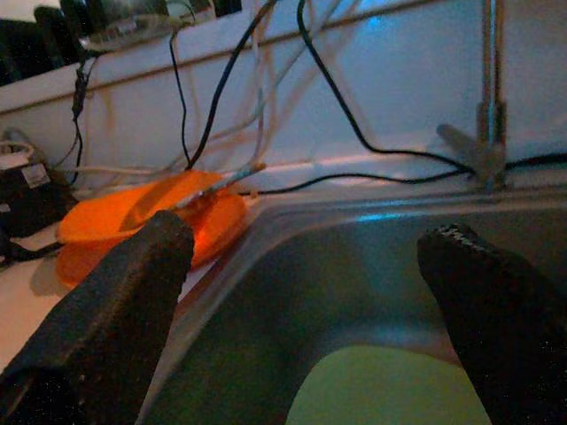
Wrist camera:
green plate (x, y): (x=391, y=388)
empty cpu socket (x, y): Not in this picture.
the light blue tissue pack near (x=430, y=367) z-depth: Not in this picture.
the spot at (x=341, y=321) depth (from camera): 40.9 cm.
